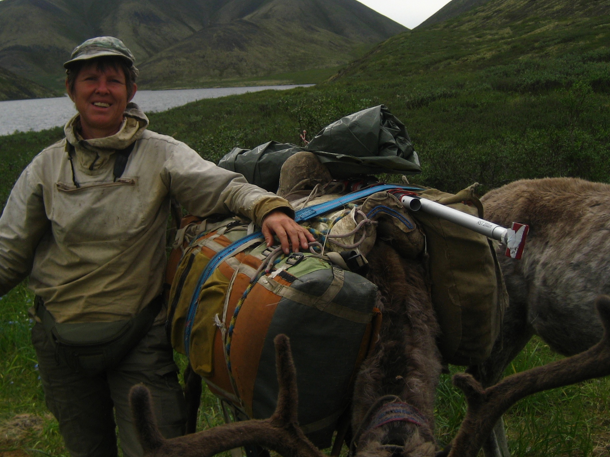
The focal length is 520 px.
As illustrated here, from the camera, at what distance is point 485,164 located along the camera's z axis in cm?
991

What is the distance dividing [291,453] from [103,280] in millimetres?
1393

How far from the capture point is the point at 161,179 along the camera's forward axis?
2.80 metres

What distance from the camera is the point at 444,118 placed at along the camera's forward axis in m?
18.2

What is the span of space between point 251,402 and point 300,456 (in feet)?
1.30

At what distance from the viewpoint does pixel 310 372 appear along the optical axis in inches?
81.3

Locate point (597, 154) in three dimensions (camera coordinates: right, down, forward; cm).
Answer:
(551, -140, 980)

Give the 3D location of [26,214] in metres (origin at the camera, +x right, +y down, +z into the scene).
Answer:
(-1.48, -0.08, 2.78)

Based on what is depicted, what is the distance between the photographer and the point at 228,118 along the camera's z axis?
25875 mm

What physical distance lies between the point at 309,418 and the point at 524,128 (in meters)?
14.2

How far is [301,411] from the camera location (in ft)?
6.95

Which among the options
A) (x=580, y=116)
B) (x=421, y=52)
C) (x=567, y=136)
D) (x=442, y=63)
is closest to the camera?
(x=567, y=136)

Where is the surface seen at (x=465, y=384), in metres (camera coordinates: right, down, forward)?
(0.52, 0.50, 1.73)

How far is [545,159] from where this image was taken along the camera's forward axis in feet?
32.1

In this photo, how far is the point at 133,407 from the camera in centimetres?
158

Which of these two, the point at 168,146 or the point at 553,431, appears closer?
the point at 168,146

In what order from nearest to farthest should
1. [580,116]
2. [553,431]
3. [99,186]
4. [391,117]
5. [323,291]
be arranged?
[323,291] < [99,186] < [391,117] < [553,431] < [580,116]

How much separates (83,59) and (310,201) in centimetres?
146

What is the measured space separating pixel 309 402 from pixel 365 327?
0.36 m

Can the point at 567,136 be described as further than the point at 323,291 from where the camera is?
Yes

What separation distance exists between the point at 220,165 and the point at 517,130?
12685 millimetres

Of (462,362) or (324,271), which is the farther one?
(462,362)

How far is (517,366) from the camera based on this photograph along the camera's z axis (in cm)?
490
